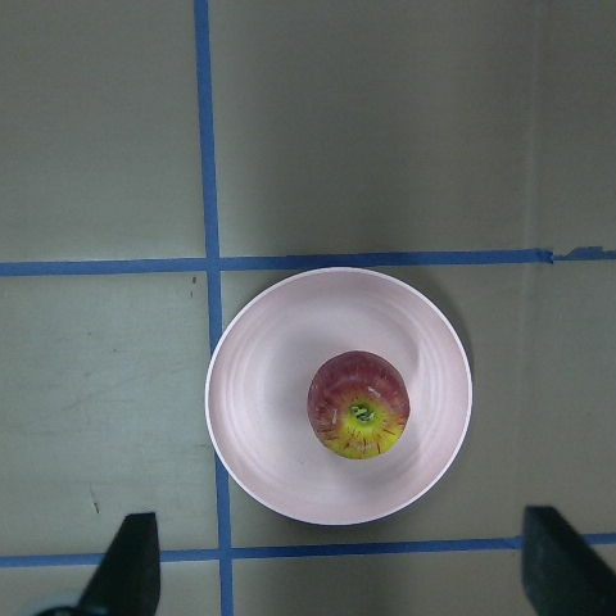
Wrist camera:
which side of the image does the apple need to move toward to line up with the gripper? Left.
Is the plate at column 316, row 315 displaced by more than 40mm from the gripper's pointing axis? Write 1 for yes and 0 for no. 0
